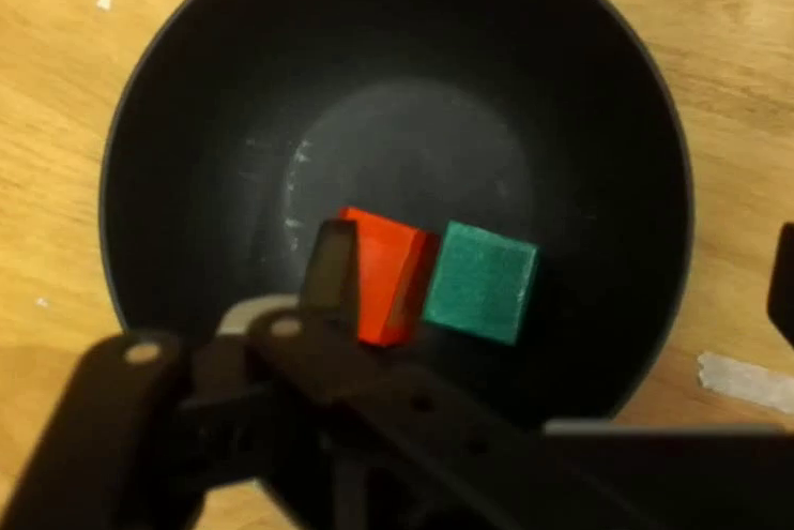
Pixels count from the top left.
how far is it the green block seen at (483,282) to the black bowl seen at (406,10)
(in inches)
Around 3.7 in.
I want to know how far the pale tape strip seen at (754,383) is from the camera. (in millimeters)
Maybe 273 mm.
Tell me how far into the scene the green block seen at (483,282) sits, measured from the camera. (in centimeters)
About 26.1 cm from the camera.
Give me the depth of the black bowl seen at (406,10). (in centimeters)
Its depth is about 26.5 cm.
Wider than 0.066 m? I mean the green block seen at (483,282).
No.
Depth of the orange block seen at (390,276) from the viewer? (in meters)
Approximately 0.252 m.
